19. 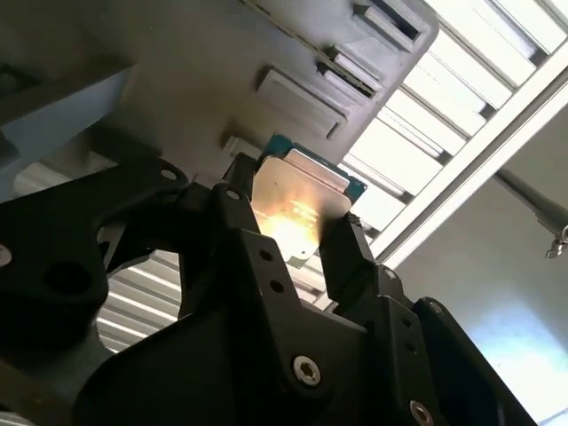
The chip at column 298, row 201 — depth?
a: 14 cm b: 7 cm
a: 14 cm
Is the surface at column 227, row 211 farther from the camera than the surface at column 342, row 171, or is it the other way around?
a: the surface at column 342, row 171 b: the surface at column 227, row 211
a: the surface at column 342, row 171
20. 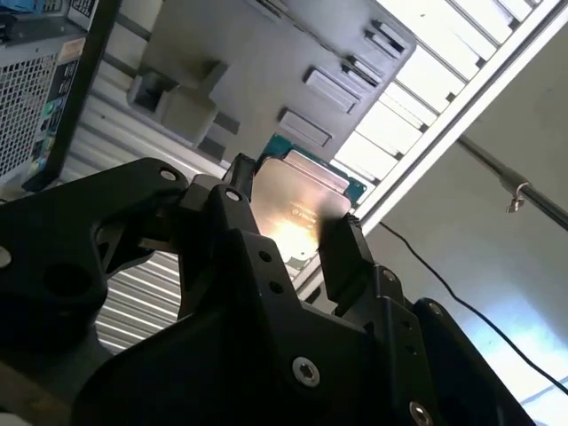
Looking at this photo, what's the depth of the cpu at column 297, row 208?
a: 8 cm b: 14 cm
b: 14 cm
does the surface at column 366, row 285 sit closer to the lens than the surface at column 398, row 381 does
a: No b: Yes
a: No
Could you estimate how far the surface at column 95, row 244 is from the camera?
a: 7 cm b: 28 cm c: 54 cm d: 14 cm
a: 7 cm
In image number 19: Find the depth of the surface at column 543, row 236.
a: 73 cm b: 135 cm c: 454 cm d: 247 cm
b: 135 cm
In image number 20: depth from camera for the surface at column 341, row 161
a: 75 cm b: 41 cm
b: 41 cm
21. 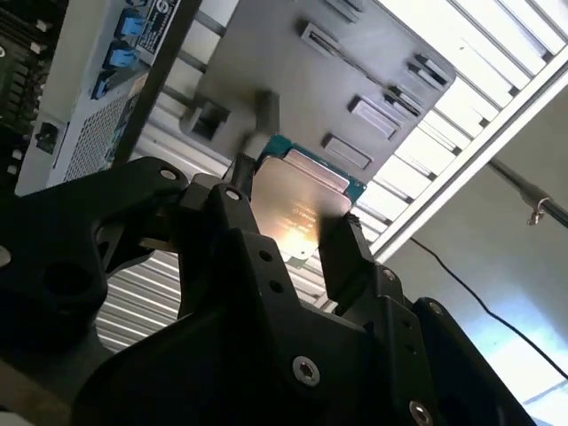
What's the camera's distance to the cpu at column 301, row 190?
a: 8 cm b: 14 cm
b: 14 cm
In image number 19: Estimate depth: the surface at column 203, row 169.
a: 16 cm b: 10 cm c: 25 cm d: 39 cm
c: 25 cm
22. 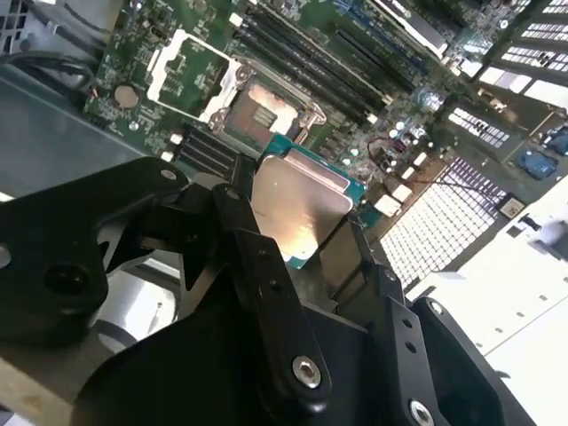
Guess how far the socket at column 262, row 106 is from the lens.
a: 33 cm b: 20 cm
a: 33 cm
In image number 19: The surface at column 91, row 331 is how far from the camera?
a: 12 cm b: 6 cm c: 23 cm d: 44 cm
b: 6 cm
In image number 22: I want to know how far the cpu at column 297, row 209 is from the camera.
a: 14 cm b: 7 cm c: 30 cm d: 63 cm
a: 14 cm
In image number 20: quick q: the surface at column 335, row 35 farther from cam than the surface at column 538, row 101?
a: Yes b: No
b: No
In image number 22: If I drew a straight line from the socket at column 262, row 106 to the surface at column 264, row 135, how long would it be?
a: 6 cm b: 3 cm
b: 3 cm
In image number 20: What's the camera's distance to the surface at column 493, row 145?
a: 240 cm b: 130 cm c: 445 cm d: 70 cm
b: 130 cm
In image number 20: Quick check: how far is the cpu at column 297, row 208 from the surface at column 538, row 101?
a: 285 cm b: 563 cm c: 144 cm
c: 144 cm
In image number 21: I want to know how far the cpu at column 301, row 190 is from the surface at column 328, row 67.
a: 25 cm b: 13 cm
a: 25 cm
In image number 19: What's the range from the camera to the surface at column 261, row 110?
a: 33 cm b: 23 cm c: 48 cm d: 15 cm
b: 23 cm
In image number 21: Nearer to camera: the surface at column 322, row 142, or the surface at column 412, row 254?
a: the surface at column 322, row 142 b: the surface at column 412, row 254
a: the surface at column 322, row 142
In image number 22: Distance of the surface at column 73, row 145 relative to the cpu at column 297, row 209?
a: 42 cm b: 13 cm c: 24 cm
c: 24 cm
